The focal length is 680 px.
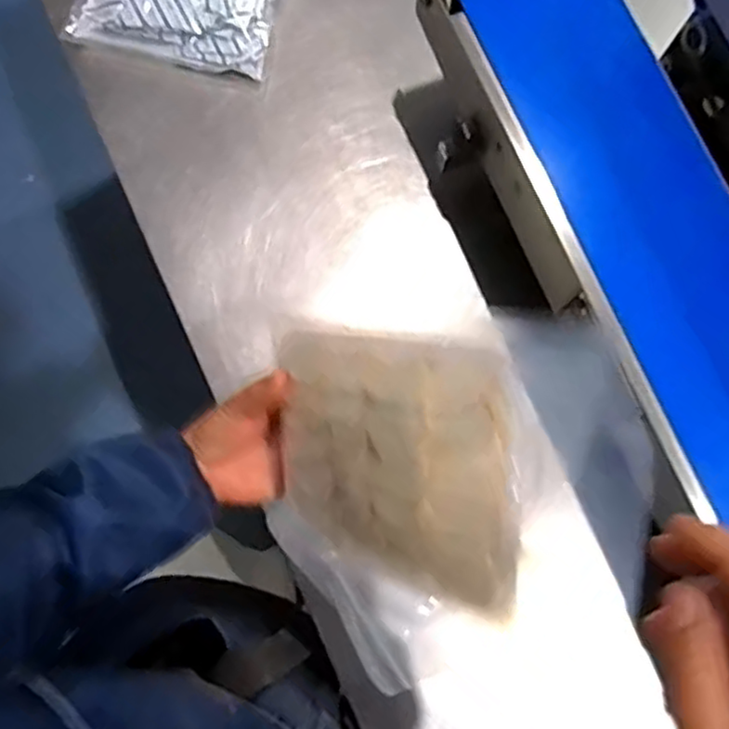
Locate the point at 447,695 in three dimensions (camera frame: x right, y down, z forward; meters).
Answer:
(0.074, 0.296, 0.609)

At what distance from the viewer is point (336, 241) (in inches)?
27.87

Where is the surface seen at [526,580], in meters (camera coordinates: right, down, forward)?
(0.151, 0.203, 0.637)

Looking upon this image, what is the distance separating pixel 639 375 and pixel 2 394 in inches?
46.97

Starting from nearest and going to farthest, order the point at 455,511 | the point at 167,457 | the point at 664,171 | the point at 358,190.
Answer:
the point at 455,511 → the point at 167,457 → the point at 664,171 → the point at 358,190

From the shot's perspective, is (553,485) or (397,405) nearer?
(397,405)

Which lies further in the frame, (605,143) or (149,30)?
(149,30)

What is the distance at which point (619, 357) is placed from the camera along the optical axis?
0.54m

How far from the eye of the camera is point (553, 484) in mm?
640

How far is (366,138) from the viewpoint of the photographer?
2.374 feet

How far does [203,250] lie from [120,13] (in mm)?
259

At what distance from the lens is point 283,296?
0.70 meters

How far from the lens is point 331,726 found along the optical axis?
51.4 cm

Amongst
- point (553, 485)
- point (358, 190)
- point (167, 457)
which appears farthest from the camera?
point (358, 190)

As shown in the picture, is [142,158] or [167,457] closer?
[167,457]

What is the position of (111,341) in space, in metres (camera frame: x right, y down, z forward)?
(-0.500, -0.046, 1.342)

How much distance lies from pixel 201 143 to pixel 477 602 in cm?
54.6

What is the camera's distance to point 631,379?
0.53 m

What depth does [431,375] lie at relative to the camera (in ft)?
1.10

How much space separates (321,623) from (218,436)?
0.851 ft

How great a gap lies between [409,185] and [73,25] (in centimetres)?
38.5

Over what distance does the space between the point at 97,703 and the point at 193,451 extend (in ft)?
0.67

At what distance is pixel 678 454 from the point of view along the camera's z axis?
0.52 metres
